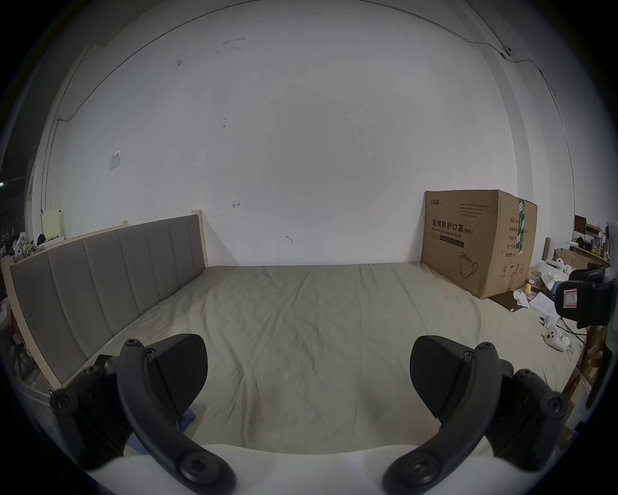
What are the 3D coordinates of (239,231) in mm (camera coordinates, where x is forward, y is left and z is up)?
(1120, 451, 106)

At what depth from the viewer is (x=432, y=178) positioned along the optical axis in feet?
3.396

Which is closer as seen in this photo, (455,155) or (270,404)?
(270,404)

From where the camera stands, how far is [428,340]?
0.071 meters

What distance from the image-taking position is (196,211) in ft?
3.448

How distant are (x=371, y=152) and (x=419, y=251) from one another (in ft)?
2.488

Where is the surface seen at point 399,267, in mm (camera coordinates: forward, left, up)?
(1033, -556, -120)

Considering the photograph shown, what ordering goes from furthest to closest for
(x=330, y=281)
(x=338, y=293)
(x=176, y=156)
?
1. (x=176, y=156)
2. (x=330, y=281)
3. (x=338, y=293)

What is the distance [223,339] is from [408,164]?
1347mm

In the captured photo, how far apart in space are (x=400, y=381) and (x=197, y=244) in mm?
1198

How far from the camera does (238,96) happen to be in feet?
2.927

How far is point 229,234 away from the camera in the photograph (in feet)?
3.681

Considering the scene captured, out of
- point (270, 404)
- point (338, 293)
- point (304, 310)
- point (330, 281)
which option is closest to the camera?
point (270, 404)

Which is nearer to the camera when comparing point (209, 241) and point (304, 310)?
point (304, 310)

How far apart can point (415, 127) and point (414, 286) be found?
3.474ft

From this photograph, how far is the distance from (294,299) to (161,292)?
0.635 metres

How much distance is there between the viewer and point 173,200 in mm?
1054

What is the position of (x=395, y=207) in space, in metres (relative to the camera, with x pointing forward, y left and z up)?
(1.092, -0.559, 0.267)

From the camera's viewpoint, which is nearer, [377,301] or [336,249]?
[377,301]

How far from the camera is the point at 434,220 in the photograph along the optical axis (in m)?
0.990

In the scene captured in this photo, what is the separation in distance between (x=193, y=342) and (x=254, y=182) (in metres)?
1.112

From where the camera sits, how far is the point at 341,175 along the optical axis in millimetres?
1045

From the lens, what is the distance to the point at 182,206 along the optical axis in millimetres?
1067
